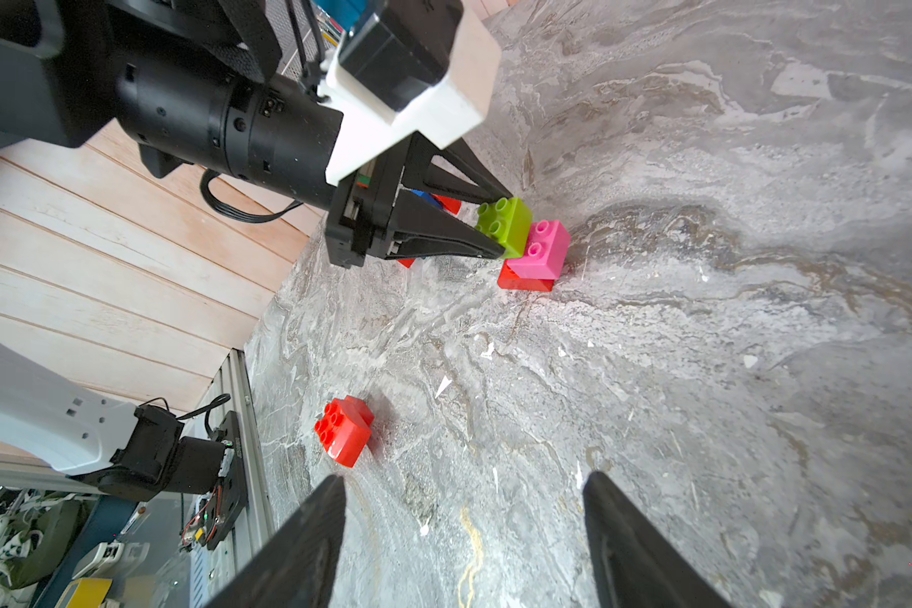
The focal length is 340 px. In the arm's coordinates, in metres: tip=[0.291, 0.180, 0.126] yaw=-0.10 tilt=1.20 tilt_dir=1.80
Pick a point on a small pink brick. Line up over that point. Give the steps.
Small pink brick: pixel (548, 239)
Spot straight below the gripper: (616, 524)
Offset right in the picture ≈ 0.008 m, after correcting for the viewing angle (in raw pixels, the point is left of the landing spot)
Offset up in the picture ≈ 0.143 m
Picture right, in the arm's axes = (cos(yaw), sin(yaw)) = (cos(-0.10), sin(-0.10)) = (0.995, -0.100)
Picture up, in the arm's axes = (-sin(yaw), cos(yaw)) = (0.100, 0.995)
Move = offset right × picture right + offset up × picture up = 0.008 × (0.995, -0.100) + 0.143 × (0.100, 0.995) = (0.022, 0.141) m
New position = tip + move = (0.291, 0.180) + (0.022, 0.141) = (0.313, 0.321) m
Distance to move = √(0.022² + 0.141²) = 0.143 m
Lined up before moving (within 0.02 m)? 0.143 ≥ 0.02, so no
